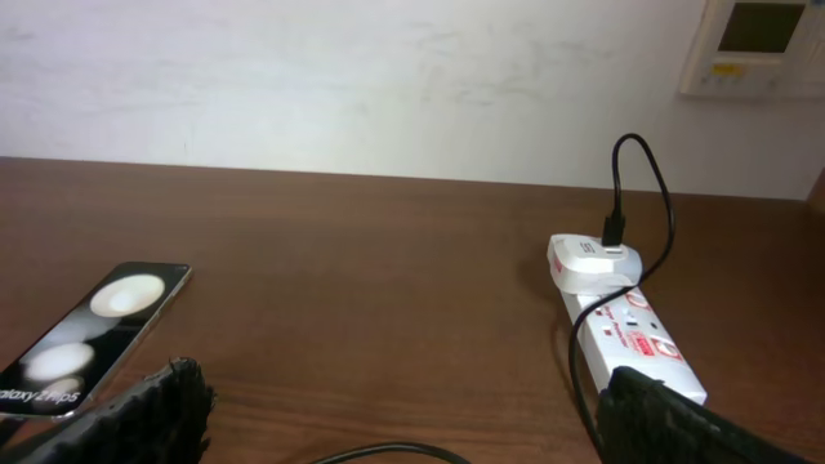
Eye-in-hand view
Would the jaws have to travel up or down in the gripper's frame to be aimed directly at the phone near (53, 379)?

Down.

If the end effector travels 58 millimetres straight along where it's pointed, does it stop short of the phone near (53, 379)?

Yes.

